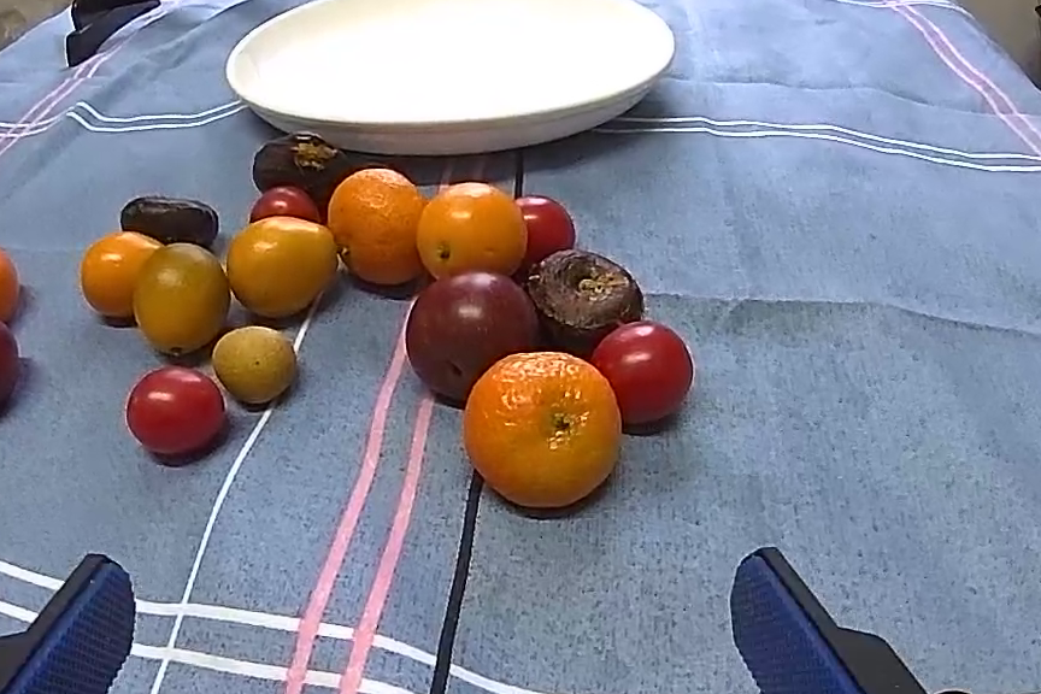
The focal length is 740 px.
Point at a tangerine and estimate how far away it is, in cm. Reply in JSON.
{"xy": [542, 412], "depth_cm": 19.0}
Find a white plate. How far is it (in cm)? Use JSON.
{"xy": [448, 64], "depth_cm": 43.1}
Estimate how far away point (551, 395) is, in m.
0.192
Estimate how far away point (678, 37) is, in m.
0.465
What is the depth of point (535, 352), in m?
0.223
